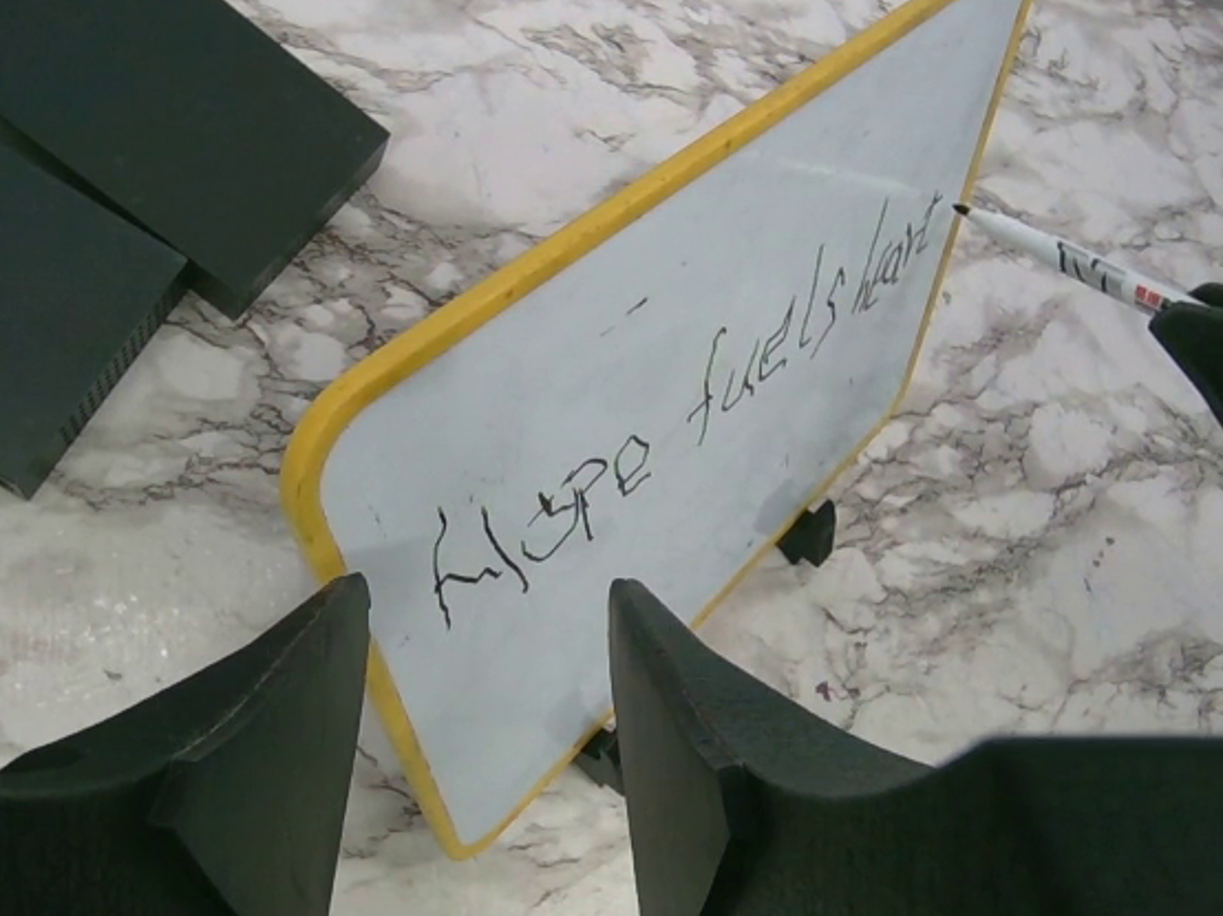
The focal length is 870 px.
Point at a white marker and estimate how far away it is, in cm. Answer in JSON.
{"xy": [1133, 290], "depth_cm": 28.6}
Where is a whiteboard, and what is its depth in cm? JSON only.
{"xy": [630, 411], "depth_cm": 22.0}
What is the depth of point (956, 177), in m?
0.314
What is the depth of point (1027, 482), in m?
0.471
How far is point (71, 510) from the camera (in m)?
0.295
